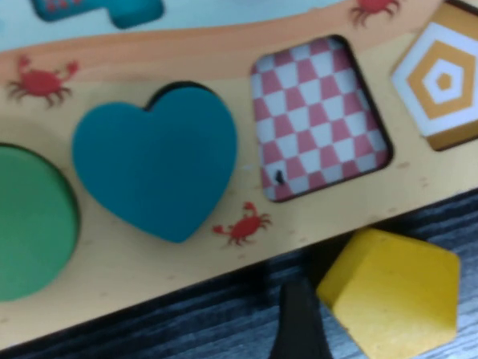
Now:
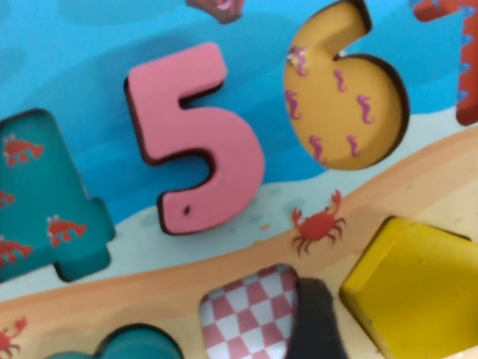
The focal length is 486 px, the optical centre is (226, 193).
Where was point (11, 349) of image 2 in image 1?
[62, 93]
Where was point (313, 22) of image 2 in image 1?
out of view
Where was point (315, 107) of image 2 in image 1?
out of view
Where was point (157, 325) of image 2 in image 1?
[208, 86]
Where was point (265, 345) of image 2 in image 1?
[310, 125]
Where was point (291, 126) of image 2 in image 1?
out of view
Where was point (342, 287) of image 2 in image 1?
[396, 66]
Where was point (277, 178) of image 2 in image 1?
out of view
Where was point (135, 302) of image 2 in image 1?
[188, 58]
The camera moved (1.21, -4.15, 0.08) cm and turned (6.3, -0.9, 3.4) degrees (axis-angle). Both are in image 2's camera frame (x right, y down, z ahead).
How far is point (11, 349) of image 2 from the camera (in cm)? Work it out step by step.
Match in image 1: (62, 93)
Lens distortion: small
Corrected for the turn = (62, 93) rotated by (-6.3, 0.9, -3.4) degrees = (69, 157)
Parallax in y = 157 - 349 = -192 px
Pixels from centre = 157 - 193 = -36 px
Depth = (focal length · move down - pixels from centre · move ahead) / parallax = (486 · (-4.15) - (-36) · 0.08) / (-192) = (-2016.9 - (-2.88)) / (-192) = -2014.02 / (-192) = 10.5 cm
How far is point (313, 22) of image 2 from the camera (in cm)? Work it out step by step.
Match in image 1: out of view, so can't triangulate
Depth ≈ 11.6 cm
